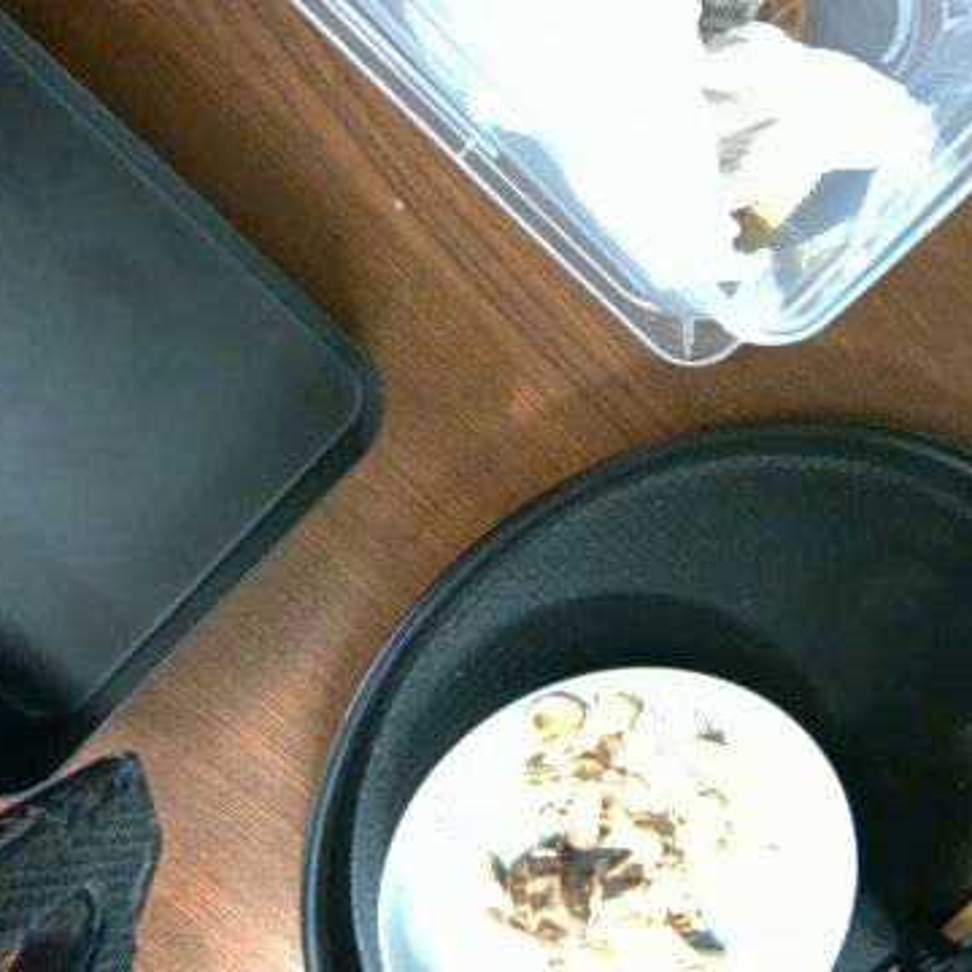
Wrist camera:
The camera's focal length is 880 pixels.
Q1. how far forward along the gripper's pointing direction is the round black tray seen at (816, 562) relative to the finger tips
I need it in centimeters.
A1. Approx. 22.8 cm.

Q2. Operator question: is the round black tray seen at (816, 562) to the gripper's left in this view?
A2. No.

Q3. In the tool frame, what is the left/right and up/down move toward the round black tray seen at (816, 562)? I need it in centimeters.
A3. Right 9.0 cm; down 10.7 cm.

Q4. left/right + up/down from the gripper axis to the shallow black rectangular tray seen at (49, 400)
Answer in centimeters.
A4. Left 18.0 cm; down 2.9 cm.

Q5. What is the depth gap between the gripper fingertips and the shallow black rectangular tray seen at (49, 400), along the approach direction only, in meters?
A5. Approx. 0.202 m.

